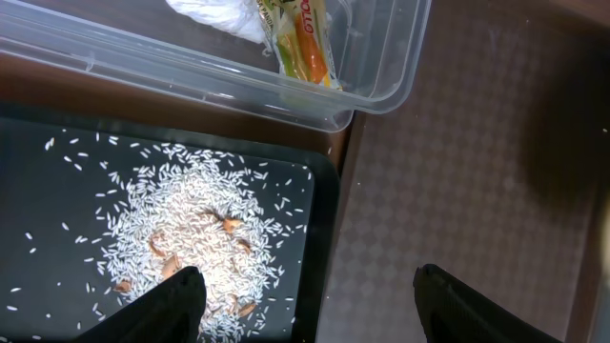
the point at (572, 122) depth value:
32.0 centimeters
how much farther the point at (457, 138) is than the point at (409, 40):
12.5 centimeters
the point at (460, 222) camera distance:
29.5 centimeters
the point at (490, 38) distance from viewpoint:
29.7 centimeters
camera-to-point at (363, 237) distance:
27.5 centimeters
estimated depth of the point at (472, 196):
29.7 centimeters
